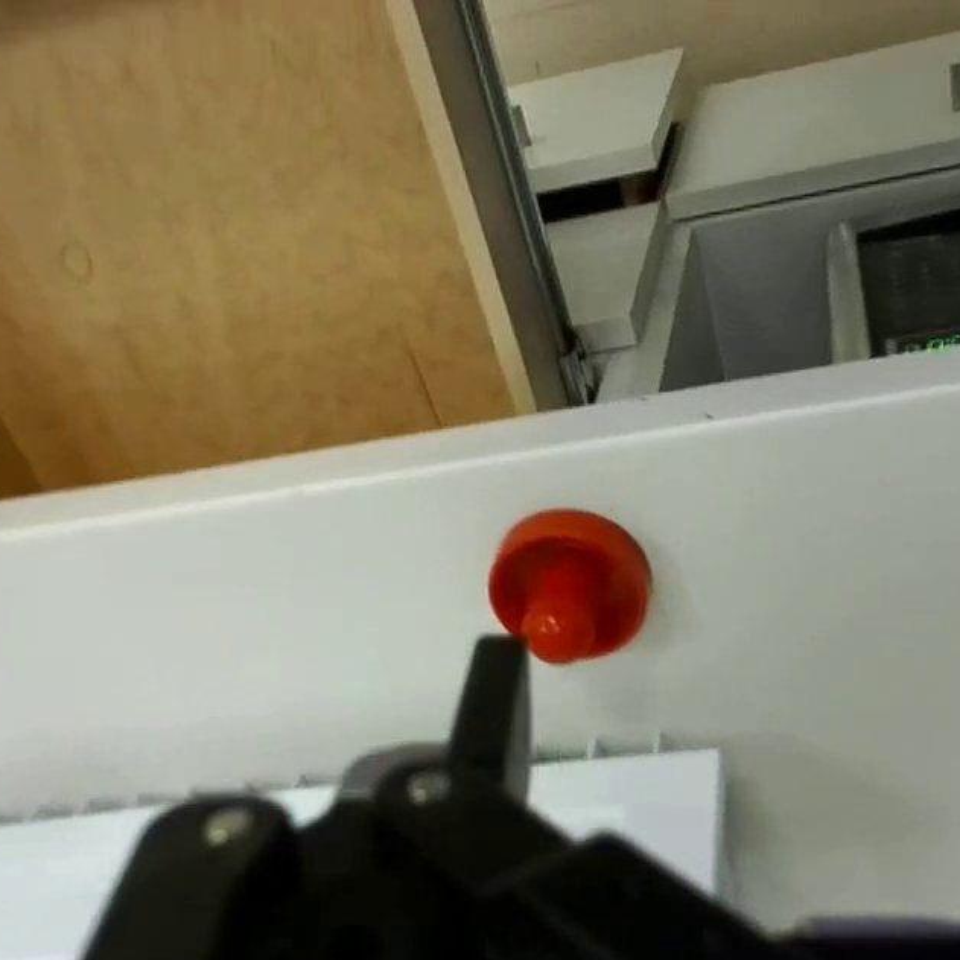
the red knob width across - 7.5 cm.
